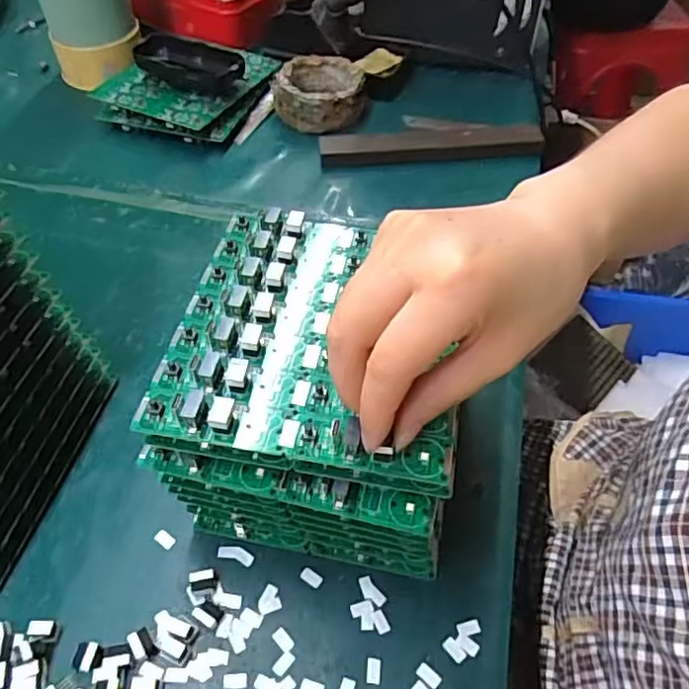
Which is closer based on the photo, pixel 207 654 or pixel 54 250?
pixel 207 654

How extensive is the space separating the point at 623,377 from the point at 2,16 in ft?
3.354

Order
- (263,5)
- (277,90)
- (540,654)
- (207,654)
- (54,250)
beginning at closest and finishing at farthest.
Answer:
(207,654) → (540,654) → (54,250) → (277,90) → (263,5)

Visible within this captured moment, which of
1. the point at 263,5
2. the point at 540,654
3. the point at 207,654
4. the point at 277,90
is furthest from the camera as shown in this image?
the point at 263,5

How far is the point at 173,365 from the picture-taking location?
27.9cm

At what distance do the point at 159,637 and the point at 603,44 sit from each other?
1.476m

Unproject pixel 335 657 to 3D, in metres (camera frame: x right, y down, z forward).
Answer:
(-0.004, 0.155, 0.298)

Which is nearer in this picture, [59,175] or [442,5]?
[59,175]

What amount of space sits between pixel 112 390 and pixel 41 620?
0.482 feet

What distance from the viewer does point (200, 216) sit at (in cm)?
51.6

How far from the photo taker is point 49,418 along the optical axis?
35.1 cm

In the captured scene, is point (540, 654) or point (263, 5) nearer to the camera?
point (540, 654)

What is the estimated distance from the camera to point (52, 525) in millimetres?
342

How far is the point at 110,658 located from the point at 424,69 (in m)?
0.622

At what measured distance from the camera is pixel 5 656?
0.953 feet

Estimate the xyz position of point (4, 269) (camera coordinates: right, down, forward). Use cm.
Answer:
(-18.1, -4.0, 32.1)

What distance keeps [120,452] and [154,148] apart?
13.23 inches

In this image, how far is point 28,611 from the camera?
1.024 feet

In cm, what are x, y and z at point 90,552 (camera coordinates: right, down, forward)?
(-14.2, 11.6, 33.5)

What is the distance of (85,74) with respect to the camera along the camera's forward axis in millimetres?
635

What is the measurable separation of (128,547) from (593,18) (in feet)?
4.588

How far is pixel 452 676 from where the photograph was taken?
0.959 ft

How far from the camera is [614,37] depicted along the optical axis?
1.331 m
